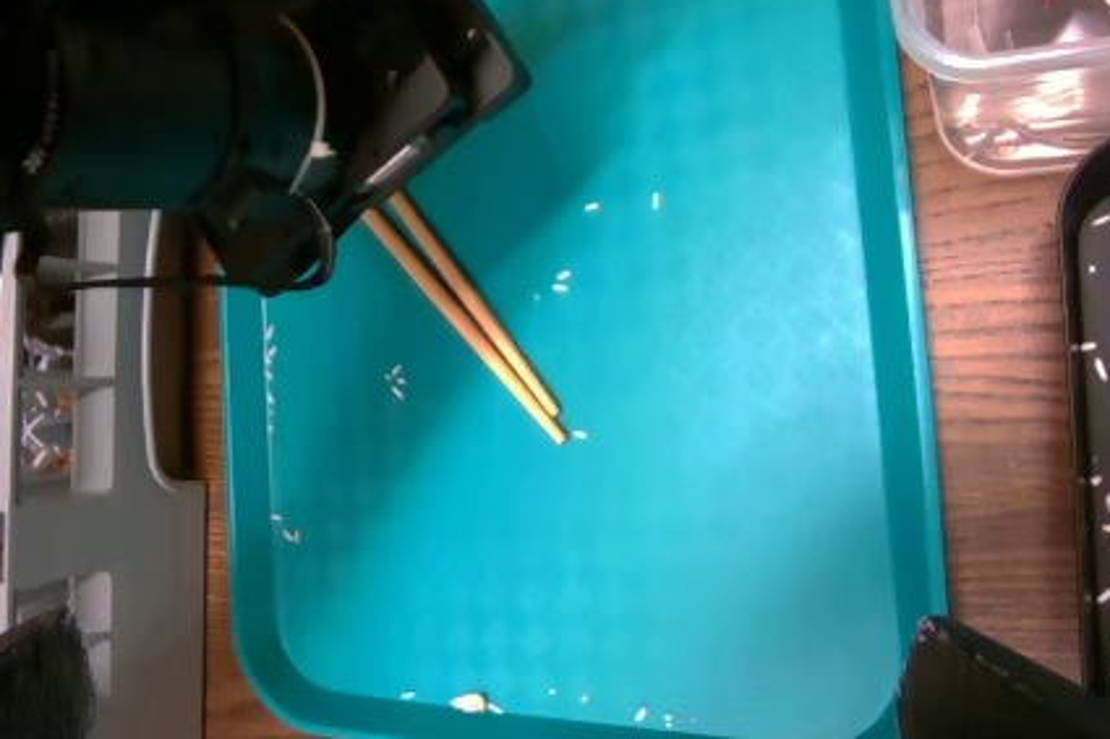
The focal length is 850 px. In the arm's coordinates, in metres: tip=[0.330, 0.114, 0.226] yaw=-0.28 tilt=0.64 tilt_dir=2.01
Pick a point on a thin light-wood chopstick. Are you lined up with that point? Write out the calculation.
Thin light-wood chopstick: pixel (421, 231)
Spot straight below the gripper: (779, 472)
Error right in the image: about -0.150 m
Error up in the image: about 0.097 m
Image right, in the arm's axes = (cos(yaw), sin(yaw)) = (cos(-0.28), sin(-0.28)) = (0.961, -0.276)
Image up, in the arm's axes = (-sin(yaw), cos(yaw)) = (0.276, 0.961)
Move = error right * image right + error up * image up = -0.150 * (0.961, -0.276) + 0.097 * (0.276, 0.961) = (-0.117, 0.135) m
Target = tip + move = (0.330, 0.114) + (-0.117, 0.135) = (0.213, 0.249) m
Distance to move = sqrt((-0.117)^2 + 0.135^2) = 0.179 m
Lined up (within 0.02 m)? 0.179 >= 0.02, so no
